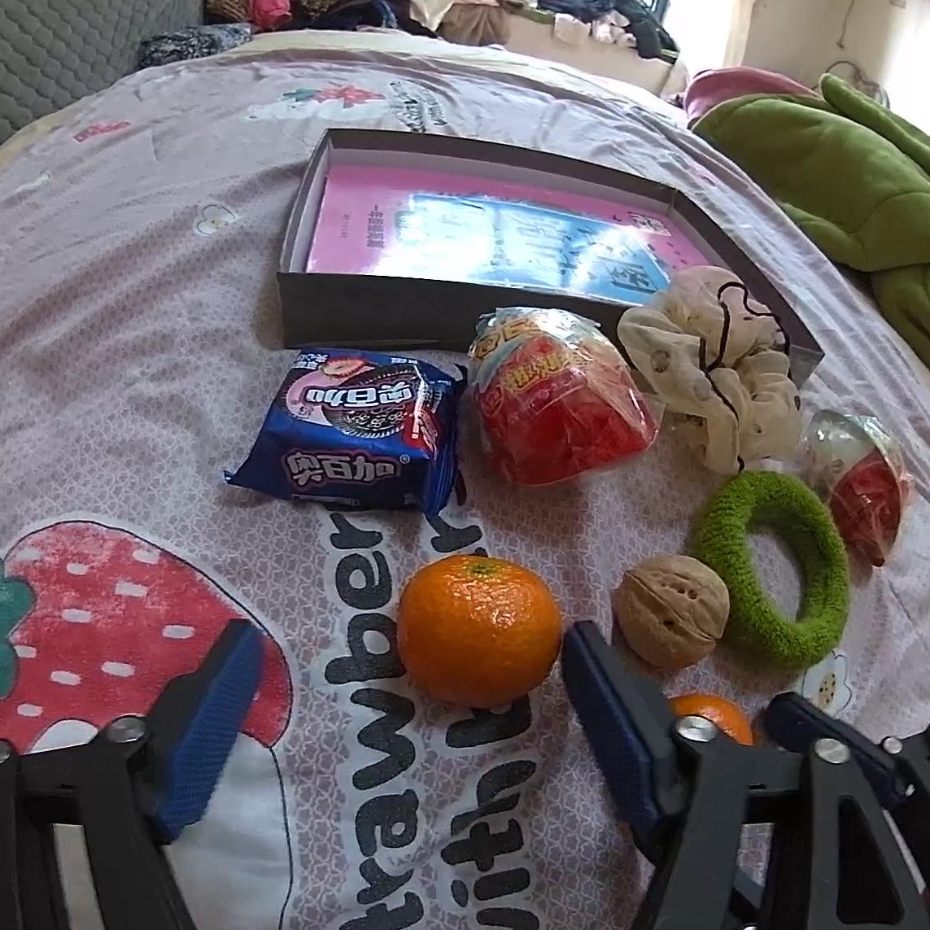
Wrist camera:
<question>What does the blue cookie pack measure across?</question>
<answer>6.0 centimeters</answer>
